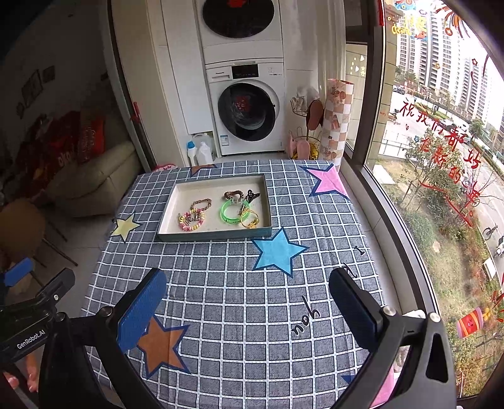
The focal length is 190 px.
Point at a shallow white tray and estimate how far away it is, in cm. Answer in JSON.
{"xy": [184, 193], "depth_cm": 60.1}
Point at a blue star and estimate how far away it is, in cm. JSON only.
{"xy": [277, 250], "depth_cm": 43.7}
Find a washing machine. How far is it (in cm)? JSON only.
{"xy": [247, 91], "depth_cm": 119.4}
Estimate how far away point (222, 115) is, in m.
1.41
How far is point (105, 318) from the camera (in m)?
0.06
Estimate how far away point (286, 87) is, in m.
1.28
